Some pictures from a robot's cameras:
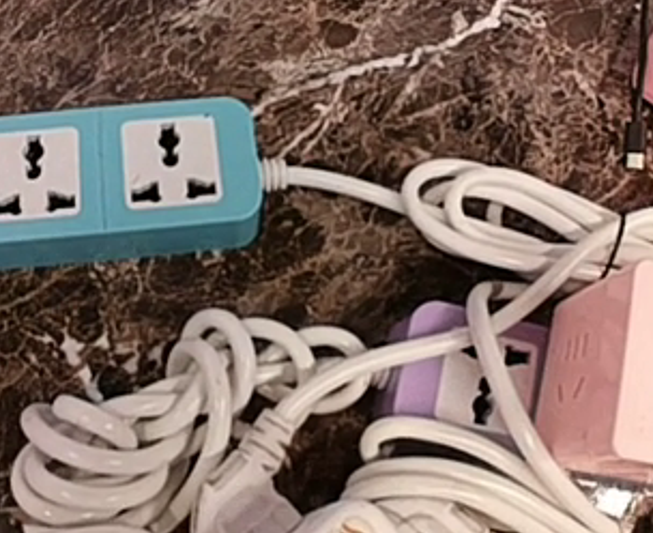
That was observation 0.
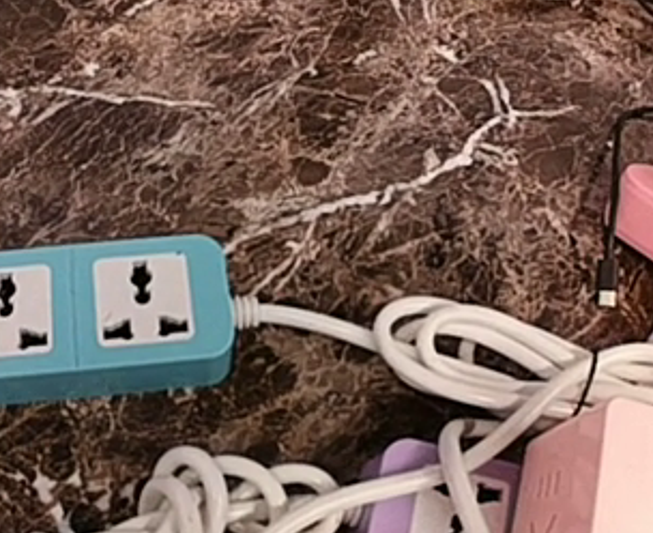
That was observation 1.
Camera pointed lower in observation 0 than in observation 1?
Yes.
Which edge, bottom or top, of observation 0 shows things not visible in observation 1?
Bottom.
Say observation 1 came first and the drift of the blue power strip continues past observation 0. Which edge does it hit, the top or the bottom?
The top.
